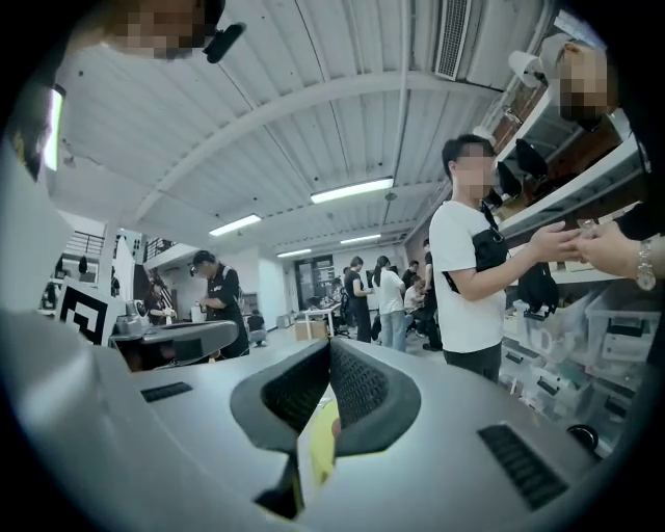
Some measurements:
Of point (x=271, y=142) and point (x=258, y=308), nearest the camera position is point (x=271, y=142).
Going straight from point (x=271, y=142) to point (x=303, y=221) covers 7.5 ft.
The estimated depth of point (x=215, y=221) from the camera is 9.5 ft.
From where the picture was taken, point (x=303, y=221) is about 12.3 ft away.
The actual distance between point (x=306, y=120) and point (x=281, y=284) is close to 15.7 ft.
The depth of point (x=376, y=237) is 14.4 ft.
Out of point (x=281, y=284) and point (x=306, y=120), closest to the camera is point (x=306, y=120).
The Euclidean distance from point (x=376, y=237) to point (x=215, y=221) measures 13.4 ft.
